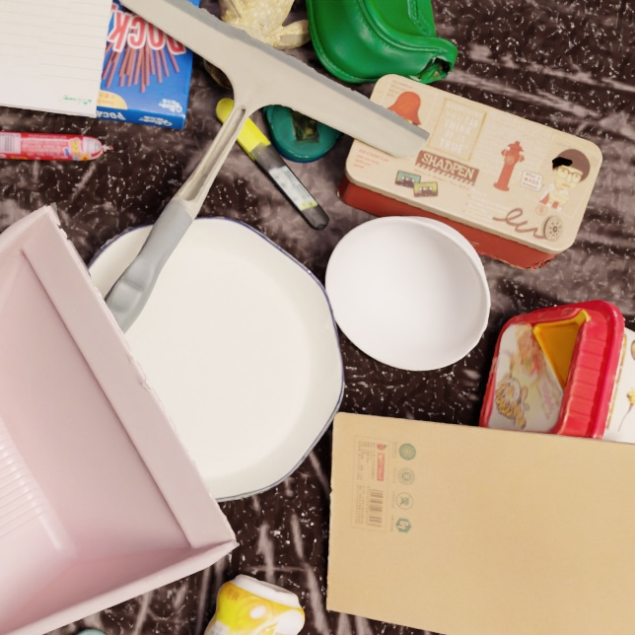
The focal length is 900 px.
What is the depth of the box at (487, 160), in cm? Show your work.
Edges: (350, 145), (581, 223)
Actual span ≈ 18.0 cm
Span in pixels = √((581 - 350)² + (223 - 145)²) = 244 px
Distance from the camera = focal length × actual span / span in pixels = 900 × 18.0 / 244 = 66.4 cm
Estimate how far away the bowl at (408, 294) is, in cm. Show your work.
Edges: (325, 289), (489, 290)
Actual span ≈ 11.8 cm
Span in pixels = √((489 - 325)² + (290 - 289)²) = 164 px
Distance from the camera = focal length × actual span / span in pixels = 900 × 11.8 / 164 = 64.8 cm
